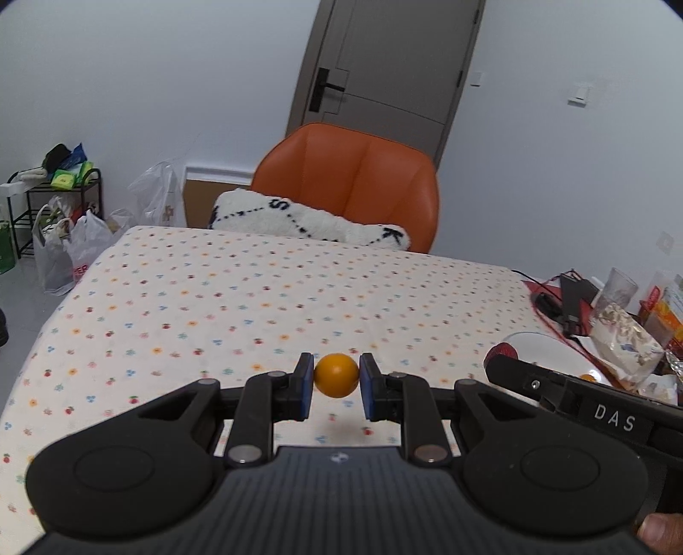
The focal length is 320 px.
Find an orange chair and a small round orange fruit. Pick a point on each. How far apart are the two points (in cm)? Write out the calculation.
Orange chair: pixel (354, 188), depth ≈ 80.6 cm
Small round orange fruit: pixel (336, 375), depth ≈ 13.9 cm
Gap in the image plane ≈ 29.6 cm
Depth gap = 80.6 − 13.9 = 66.7 cm
Total distance = √(gap in the image plane² + depth gap²) = √(29.6² + 66.7²) = 73.0 cm
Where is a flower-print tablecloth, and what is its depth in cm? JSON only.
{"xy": [256, 299], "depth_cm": 33.1}
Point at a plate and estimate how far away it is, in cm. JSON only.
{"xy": [538, 344], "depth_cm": 32.4}
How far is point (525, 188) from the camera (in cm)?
109.3
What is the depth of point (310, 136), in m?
0.771
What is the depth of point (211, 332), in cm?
27.2
